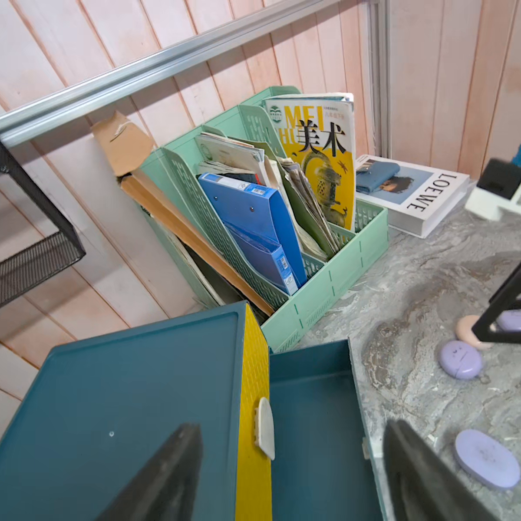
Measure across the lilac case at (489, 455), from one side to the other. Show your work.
True size ~ 4.3 cm
Edges: (474, 476), (499, 443)
Size in pixels = sqrt((499 - 474)**2 + (476 - 443)**2) = 41 px
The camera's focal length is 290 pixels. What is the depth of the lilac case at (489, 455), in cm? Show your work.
Distance = focal length * true size / size in pixels = 290 * 4.3 / 41 = 30.4 cm
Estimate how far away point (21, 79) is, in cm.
36.6
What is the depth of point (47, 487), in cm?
19.6
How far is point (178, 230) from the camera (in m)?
0.297
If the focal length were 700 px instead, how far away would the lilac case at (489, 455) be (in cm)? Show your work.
Distance = focal length * true size / size in pixels = 700 * 4.3 / 41 = 73.4 cm
